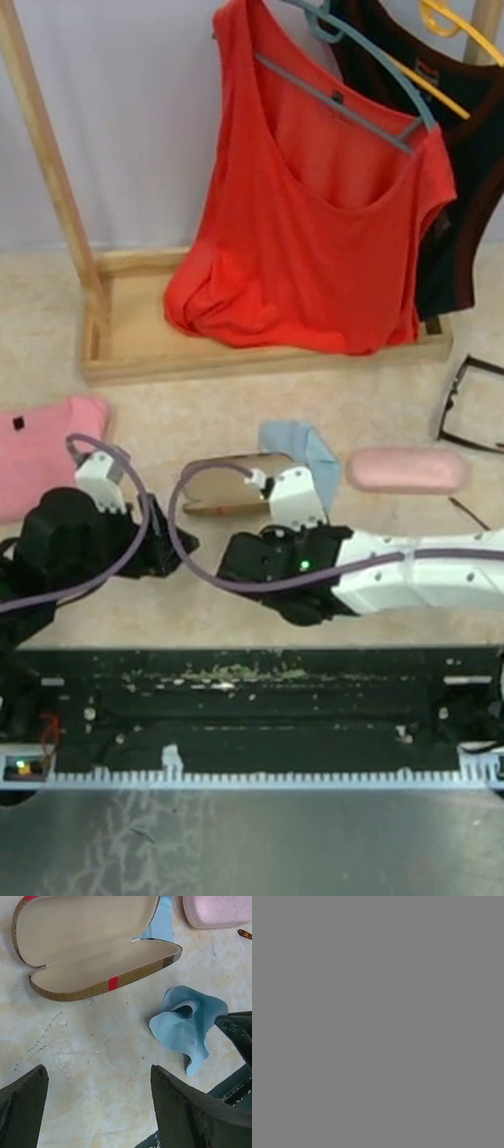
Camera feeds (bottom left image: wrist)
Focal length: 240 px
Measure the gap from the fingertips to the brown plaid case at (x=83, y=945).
14.5 cm
